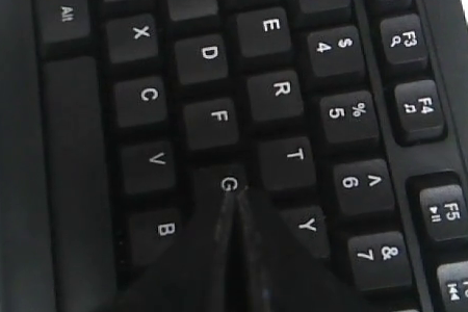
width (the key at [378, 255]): 1.4 centimeters.
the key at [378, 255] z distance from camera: 13.1 centimeters.
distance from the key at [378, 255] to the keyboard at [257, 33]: 6.7 centimeters.
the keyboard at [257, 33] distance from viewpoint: 14.6 centimeters.
